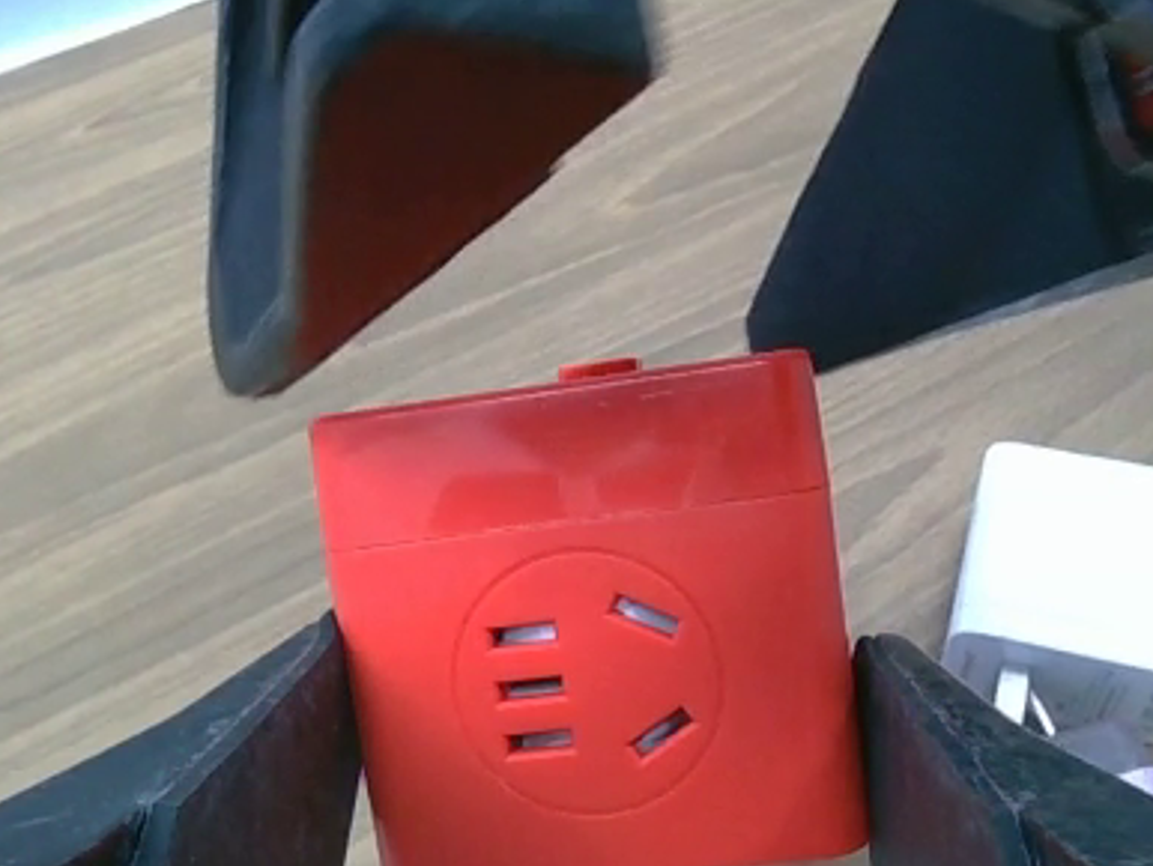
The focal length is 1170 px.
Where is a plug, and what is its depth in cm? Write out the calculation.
Position in the image: (583, 568)
Edge pixels: (354, 684), (843, 618)
Size in the image = √((843 - 354)² + (684 - 618)²) = 493 px
True size ≈ 5.6 cm
Depth = focal length · true size / size in the image = 1170 · 5.6 / 493 = 13.3 cm
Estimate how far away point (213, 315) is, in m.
0.12
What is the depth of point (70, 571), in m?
0.32
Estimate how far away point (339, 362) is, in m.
0.36
